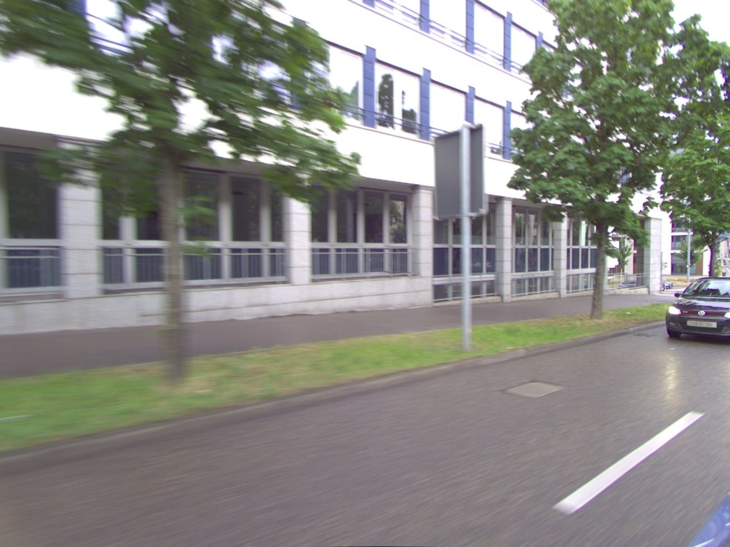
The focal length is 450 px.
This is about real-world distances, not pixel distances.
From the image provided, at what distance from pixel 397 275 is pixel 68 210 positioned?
945 centimetres

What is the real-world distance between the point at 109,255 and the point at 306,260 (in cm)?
469

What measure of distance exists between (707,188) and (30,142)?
27092 millimetres

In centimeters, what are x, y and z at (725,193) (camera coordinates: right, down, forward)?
(1612, -345, 1967)

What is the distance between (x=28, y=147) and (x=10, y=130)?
1.66 m

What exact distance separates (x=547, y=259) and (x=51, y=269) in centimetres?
2217

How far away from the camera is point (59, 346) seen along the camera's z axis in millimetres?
7592

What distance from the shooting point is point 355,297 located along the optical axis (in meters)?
13.6

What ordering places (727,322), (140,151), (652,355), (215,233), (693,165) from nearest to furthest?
(140,151) → (652,355) → (727,322) → (215,233) → (693,165)

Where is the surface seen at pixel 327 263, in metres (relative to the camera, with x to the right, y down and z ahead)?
(-1.27, -0.34, 15.36)

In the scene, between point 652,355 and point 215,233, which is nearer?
point 652,355

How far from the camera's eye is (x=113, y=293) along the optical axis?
9562mm

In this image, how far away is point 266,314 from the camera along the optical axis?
11.7 metres

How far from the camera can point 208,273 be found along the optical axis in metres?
11.0

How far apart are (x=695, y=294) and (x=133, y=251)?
13.5 m

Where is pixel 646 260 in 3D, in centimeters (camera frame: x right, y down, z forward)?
(1987, -84, 3121)

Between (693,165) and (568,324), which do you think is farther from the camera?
(693,165)

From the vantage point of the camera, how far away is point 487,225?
23833 mm

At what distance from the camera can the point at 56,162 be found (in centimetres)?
563

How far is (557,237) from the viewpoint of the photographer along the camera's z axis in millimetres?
21834

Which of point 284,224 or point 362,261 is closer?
point 284,224

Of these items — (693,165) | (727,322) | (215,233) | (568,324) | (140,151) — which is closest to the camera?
(140,151)

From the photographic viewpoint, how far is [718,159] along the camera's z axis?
716 inches
